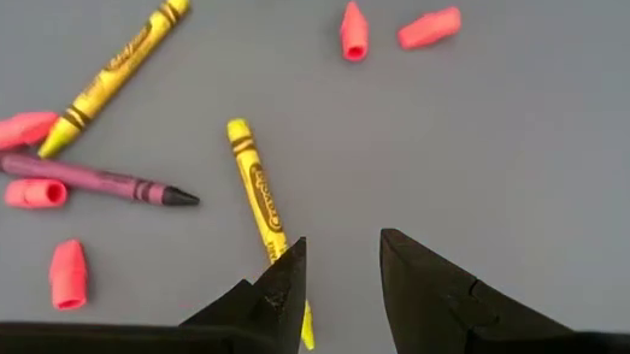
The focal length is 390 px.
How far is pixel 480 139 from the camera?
0.170m

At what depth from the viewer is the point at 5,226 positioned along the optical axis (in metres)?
0.148

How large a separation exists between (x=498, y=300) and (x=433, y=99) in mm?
121

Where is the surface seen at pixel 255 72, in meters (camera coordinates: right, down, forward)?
(-0.026, -0.046, 0.171)

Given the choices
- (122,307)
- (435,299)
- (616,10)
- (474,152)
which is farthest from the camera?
(616,10)

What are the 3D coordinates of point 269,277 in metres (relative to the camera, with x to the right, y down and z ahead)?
(-0.009, 0.019, 0.075)

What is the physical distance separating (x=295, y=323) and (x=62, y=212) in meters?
0.123

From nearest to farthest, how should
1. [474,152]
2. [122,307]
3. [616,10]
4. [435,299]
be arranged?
[435,299], [122,307], [474,152], [616,10]

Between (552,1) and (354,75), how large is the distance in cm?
10.5

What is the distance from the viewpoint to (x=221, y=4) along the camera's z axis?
179 mm

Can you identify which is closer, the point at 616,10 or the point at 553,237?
the point at 553,237

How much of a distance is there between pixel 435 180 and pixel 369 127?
3.5cm

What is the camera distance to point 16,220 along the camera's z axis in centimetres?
14.9

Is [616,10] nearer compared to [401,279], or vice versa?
[401,279]

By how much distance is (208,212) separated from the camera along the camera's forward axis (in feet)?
0.507

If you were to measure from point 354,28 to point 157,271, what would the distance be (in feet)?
0.423

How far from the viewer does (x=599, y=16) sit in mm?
190

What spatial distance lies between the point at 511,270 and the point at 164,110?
0.156 meters

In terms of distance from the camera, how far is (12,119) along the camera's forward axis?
150 mm

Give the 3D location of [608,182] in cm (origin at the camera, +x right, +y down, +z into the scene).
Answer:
(12.3, 0.2, 16.8)

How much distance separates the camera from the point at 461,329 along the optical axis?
0.060 metres

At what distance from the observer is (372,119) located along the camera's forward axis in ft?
0.553
